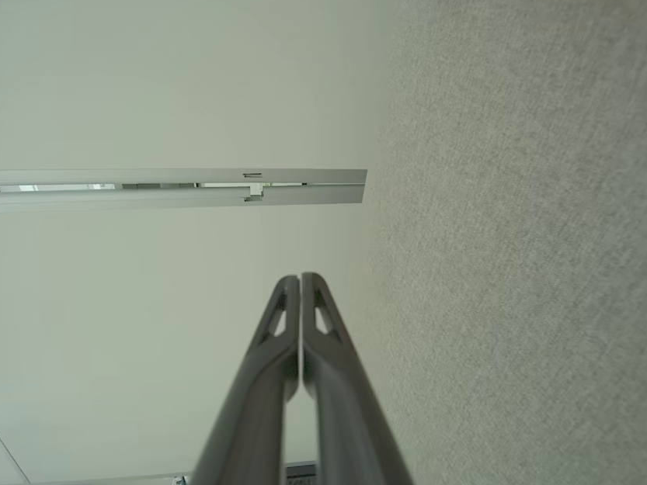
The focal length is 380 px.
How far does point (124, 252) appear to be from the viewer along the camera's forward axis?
2.077 ft

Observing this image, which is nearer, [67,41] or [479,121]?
[479,121]

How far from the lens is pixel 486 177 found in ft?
0.742

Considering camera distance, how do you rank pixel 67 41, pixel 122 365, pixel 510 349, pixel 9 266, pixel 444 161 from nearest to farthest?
pixel 510 349 → pixel 444 161 → pixel 67 41 → pixel 9 266 → pixel 122 365

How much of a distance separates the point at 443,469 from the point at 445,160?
216 millimetres

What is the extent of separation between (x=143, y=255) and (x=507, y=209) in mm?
609

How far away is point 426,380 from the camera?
0.299m

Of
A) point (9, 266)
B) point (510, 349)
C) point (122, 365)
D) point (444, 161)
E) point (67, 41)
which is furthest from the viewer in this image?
point (122, 365)

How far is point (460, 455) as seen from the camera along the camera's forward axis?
0.253 m

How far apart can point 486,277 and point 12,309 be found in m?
0.785

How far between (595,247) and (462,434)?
15.3 centimetres

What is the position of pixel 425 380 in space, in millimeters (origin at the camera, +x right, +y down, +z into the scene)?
(78, 107, 302)

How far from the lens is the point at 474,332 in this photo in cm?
23.9

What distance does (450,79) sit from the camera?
262 mm

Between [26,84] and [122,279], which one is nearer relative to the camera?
[26,84]

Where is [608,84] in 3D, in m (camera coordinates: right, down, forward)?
(0.107, -0.060, 0.153)

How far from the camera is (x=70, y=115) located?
1.674 ft

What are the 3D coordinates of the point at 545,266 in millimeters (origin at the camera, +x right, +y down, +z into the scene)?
(101, 11, 184)

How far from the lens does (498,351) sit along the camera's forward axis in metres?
0.216

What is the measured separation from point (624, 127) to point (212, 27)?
0.531m

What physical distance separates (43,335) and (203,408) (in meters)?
0.375

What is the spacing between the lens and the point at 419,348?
311 mm

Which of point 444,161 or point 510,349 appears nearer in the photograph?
point 510,349
